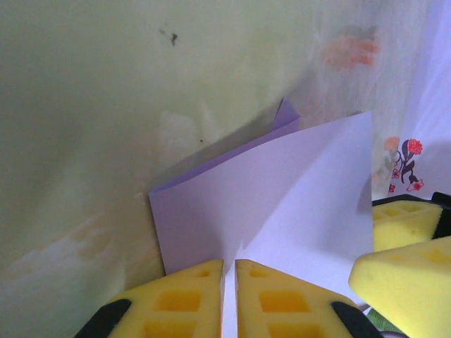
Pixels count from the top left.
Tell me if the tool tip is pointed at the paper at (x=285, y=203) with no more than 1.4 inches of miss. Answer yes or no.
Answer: yes
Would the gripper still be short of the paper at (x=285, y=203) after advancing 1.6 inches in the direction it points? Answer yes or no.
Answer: no
